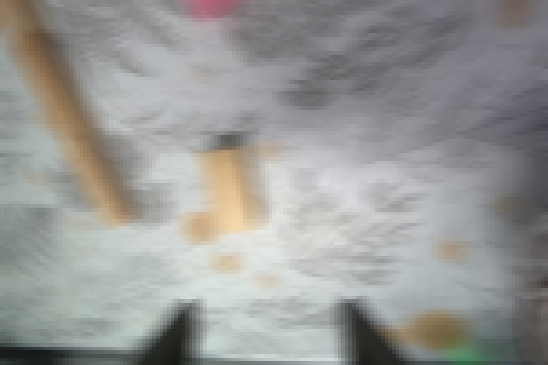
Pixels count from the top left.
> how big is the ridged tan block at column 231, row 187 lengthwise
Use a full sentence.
At its longest, the ridged tan block at column 231, row 187 measures roughly 6 cm.
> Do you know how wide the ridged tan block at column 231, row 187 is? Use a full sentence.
Measured across, the ridged tan block at column 231, row 187 comes to 3 cm.
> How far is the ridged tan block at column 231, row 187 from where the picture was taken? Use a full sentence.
The camera sees the ridged tan block at column 231, row 187 at a depth of 18 cm.
